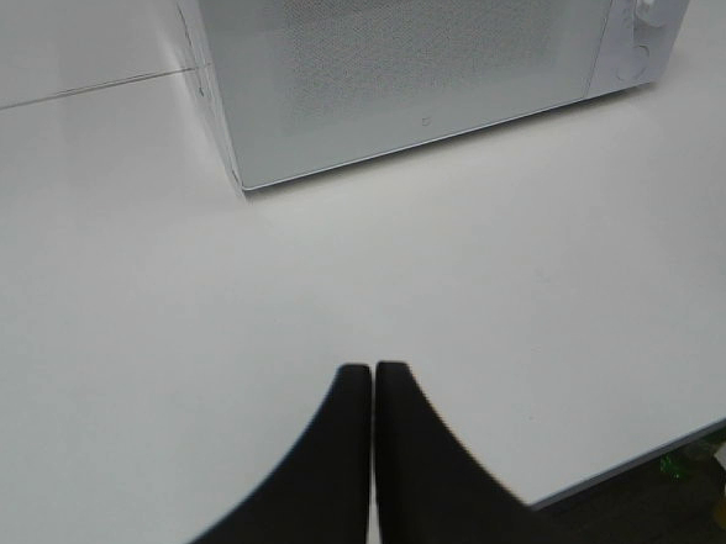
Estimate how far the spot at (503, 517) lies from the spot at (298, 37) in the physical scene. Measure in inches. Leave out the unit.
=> 16.7
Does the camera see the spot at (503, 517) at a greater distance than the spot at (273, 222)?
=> No.
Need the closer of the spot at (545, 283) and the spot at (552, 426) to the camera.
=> spot at (552, 426)
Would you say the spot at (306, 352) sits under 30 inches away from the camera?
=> Yes.
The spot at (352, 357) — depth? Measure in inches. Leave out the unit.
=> 16.8
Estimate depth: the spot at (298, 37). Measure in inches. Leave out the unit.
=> 17.3
